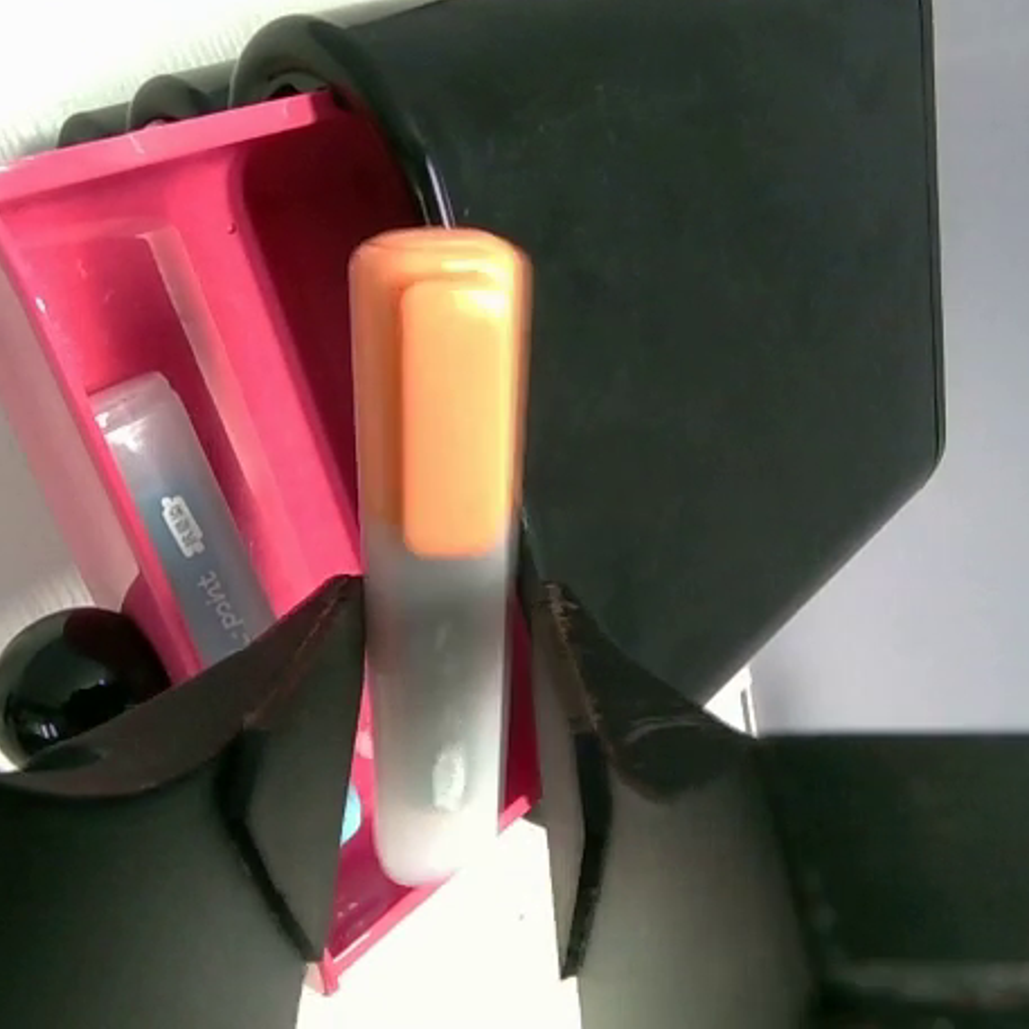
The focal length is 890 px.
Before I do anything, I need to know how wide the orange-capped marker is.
~2.2 cm.
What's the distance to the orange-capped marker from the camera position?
~11.6 cm.
